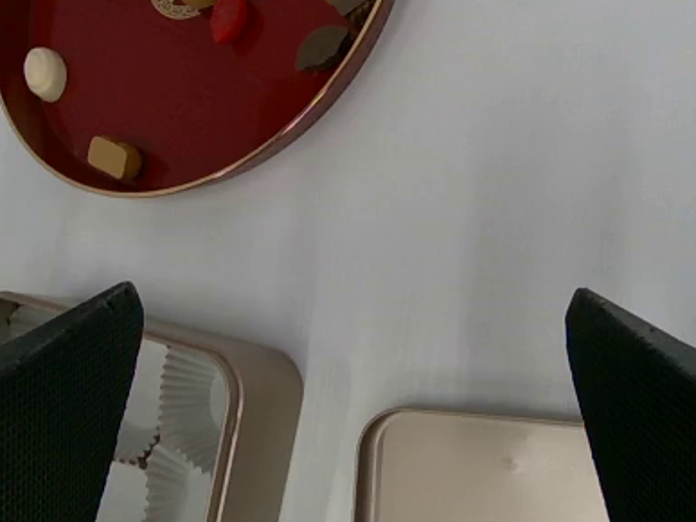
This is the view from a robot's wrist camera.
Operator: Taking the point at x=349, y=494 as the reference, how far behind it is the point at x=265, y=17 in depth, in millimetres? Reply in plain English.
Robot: The camera's distance to the point at x=265, y=17 is greater than its distance to the point at x=349, y=494 by 55 mm.
